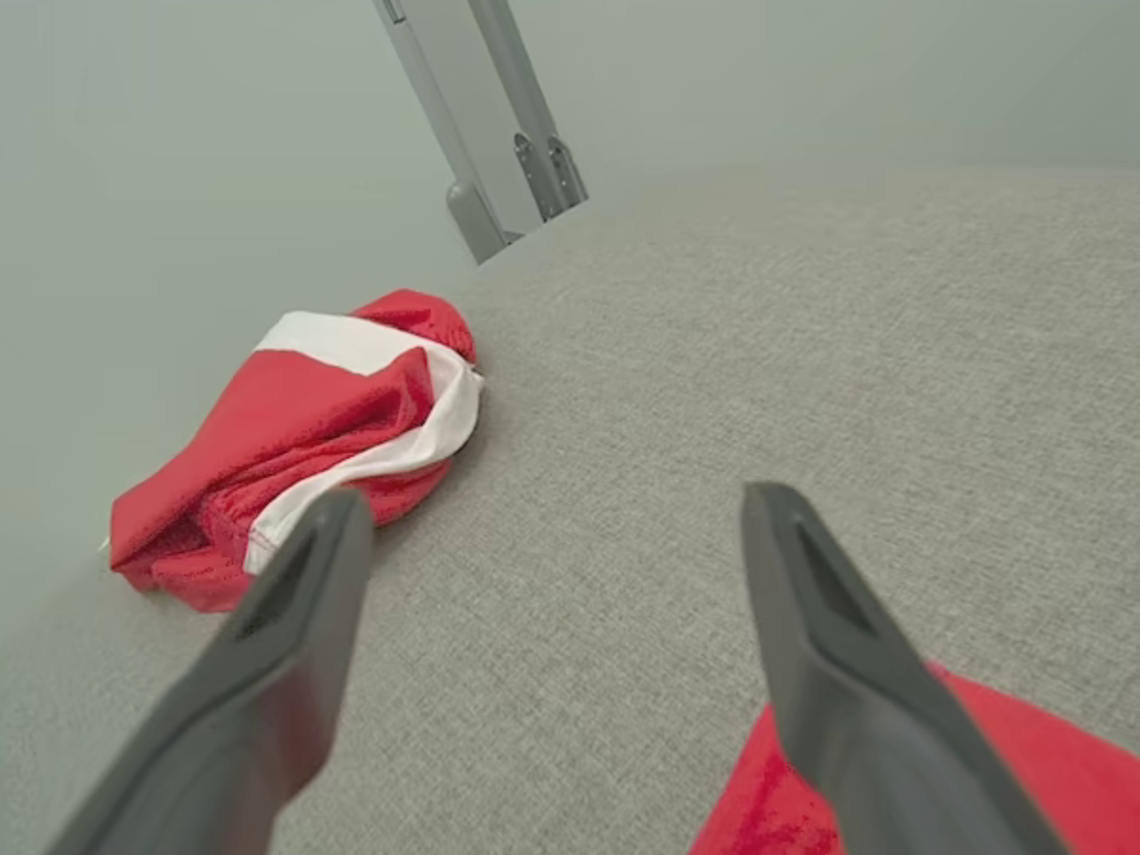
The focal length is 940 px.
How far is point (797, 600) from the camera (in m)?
0.089
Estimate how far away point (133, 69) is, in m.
0.887
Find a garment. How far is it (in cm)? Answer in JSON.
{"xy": [348, 402], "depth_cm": 34.8}
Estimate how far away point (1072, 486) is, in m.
0.234
